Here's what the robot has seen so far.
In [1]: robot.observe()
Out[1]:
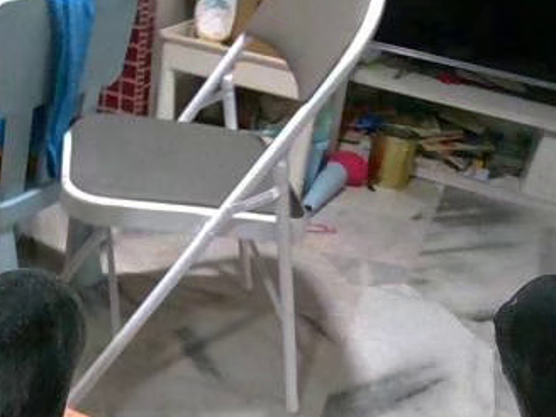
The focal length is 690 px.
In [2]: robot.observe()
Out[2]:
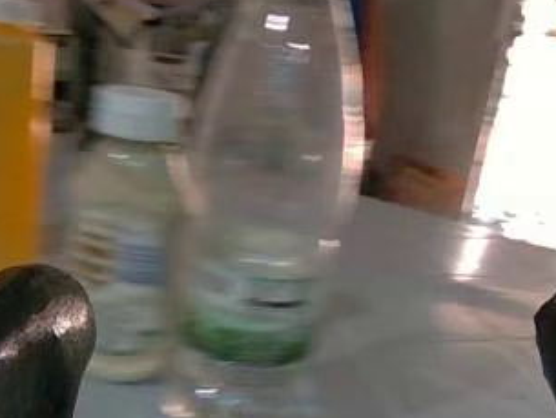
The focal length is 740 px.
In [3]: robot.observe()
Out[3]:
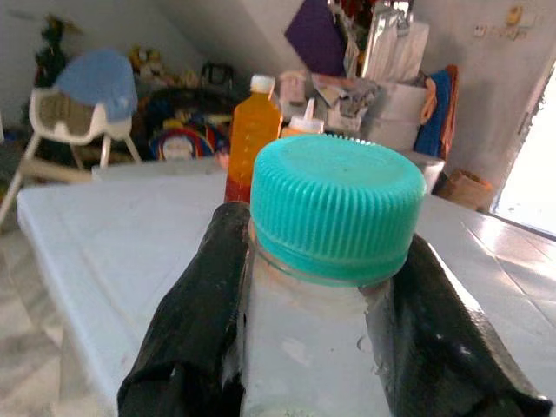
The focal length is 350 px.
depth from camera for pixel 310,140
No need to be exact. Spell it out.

Eight centimetres.

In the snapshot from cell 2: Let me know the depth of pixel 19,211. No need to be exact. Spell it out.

Thirty-eight centimetres.

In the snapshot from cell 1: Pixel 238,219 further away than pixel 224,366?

No.

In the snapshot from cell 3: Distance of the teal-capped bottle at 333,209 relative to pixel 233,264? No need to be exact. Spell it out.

Two centimetres.

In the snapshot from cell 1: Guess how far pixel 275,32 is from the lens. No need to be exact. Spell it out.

One hundred eighteen centimetres.

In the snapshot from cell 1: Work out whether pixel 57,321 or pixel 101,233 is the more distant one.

Pixel 101,233.

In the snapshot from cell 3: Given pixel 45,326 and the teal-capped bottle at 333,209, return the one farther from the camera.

Pixel 45,326.

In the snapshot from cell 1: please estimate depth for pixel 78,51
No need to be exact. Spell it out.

One hundred fourteen centimetres.

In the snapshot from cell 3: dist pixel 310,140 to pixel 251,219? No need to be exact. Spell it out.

Two centimetres.

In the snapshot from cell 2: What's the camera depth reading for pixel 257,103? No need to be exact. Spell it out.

Twenty-six centimetres.

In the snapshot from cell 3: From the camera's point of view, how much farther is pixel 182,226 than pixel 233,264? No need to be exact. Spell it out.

Forty centimetres.

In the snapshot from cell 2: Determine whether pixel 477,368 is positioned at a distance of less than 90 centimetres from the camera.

Yes.

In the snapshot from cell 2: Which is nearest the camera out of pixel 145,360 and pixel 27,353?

Pixel 27,353.

